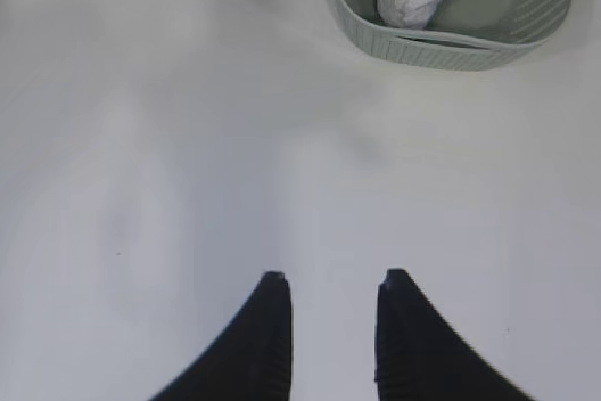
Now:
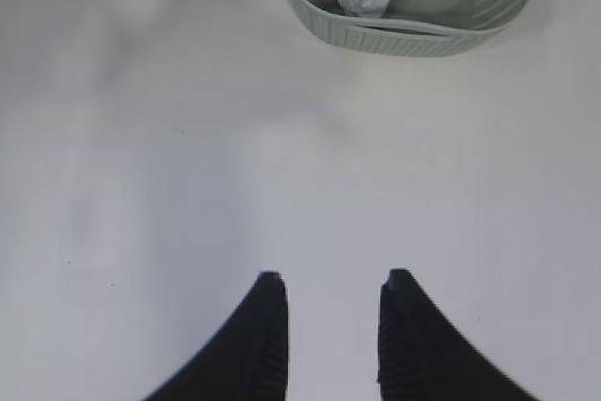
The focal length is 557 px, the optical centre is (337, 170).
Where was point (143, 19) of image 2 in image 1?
[197, 29]
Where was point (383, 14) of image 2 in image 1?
[424, 27]
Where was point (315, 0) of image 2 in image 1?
[360, 13]
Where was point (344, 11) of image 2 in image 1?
[387, 25]
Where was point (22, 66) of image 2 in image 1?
[84, 69]
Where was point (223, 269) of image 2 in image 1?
[261, 267]
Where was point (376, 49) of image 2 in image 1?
[416, 62]
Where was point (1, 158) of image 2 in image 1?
[61, 154]
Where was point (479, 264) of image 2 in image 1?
[511, 275]
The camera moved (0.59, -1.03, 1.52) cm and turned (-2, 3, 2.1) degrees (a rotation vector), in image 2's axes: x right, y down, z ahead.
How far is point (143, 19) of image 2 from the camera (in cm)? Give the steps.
In image 1: (197, 29)
Lens distortion: small
Without the rotation = (197, 29) rotated by (2, -3, -2.1) degrees = (158, 12)
Disparity in x = 158 - 143 = 15 px
Pixels from centre = 158 - 337 = -179 px
Depth = (focal length × move right - pixels from centre × move ahead) / disparity = (557 × 0.59 - (-179) × 1.52) / 15 = (328.63 - (-272.08)) / 15 = 600.71 / 15 = 40.0 cm
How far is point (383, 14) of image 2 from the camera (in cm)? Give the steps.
In image 1: (424, 27)
Lens distortion: small
Without the rotation = (424, 27) rotated by (2, -3, -2.1) degrees = (389, 5)
Disparity in y = 5 - 14 = -9 px, too small to triangulate
Estimated depth ≈ 40.9 cm
